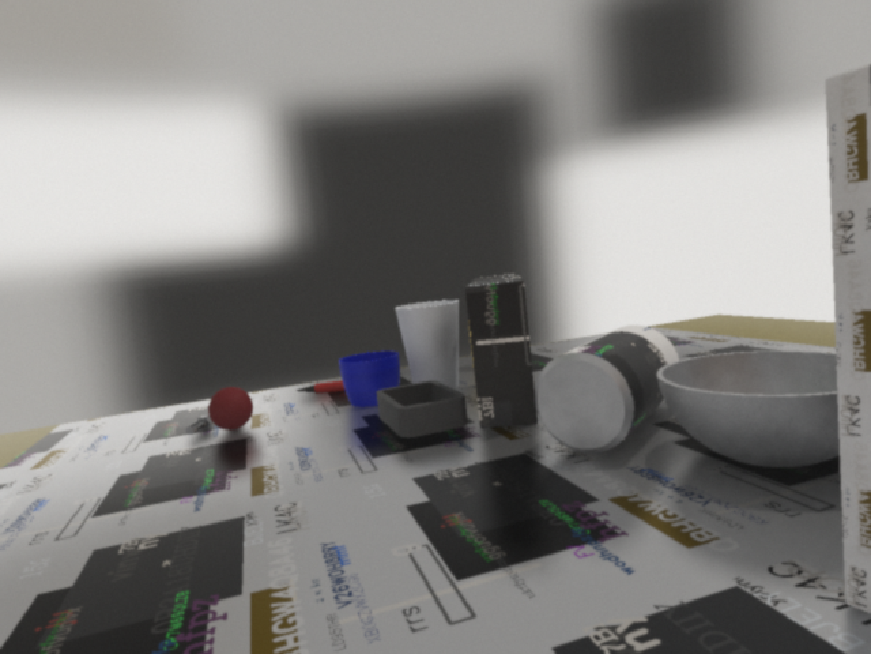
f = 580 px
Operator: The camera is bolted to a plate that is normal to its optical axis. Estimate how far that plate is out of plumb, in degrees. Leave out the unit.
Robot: 6
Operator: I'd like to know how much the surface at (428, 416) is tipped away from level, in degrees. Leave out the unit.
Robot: 90
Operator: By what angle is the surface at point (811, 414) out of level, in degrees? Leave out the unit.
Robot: 76
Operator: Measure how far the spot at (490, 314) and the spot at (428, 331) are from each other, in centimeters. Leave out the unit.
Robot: 15
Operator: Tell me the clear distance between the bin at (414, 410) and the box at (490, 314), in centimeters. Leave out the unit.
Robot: 1
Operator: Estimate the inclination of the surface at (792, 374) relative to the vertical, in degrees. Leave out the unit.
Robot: 19
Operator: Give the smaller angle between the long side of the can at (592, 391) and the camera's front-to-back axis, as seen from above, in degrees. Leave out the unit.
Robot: 37
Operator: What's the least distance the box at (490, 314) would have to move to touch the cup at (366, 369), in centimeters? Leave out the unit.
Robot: 8
